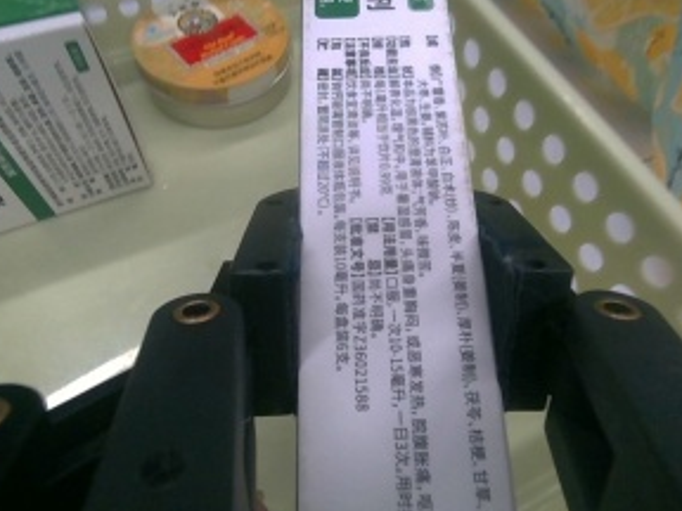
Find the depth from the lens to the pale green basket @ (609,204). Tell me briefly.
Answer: Roughly 13.8 cm from the viewpoint.
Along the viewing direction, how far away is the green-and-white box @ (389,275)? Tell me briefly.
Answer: About 7.2 cm.
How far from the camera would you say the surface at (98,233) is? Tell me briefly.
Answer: Estimated at 20.7 cm.
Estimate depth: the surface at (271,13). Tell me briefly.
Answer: Roughly 24.3 cm.
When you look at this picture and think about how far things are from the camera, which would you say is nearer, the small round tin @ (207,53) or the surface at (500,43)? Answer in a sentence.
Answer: The surface at (500,43) sits closer.
